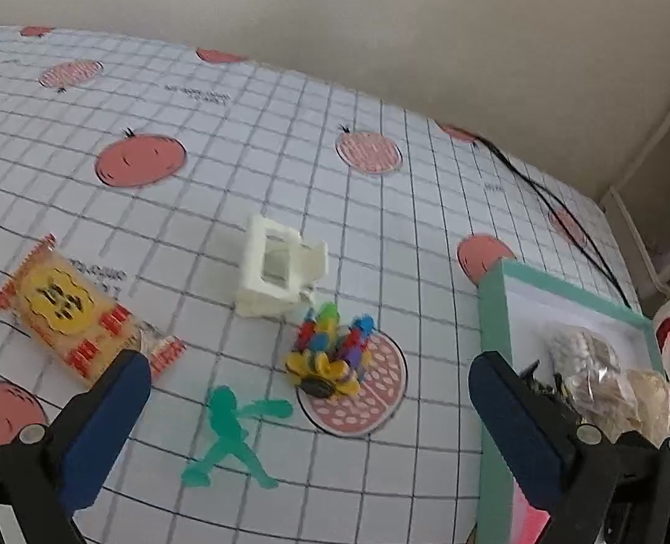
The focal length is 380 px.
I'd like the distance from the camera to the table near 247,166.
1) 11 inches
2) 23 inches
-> 1
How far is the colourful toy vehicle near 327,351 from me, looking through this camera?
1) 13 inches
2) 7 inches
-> 2
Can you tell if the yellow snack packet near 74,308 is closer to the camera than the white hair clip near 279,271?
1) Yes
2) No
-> 1
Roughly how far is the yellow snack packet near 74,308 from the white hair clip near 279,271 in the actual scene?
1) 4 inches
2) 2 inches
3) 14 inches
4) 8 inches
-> 1
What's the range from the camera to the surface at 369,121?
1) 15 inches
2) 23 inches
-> 1
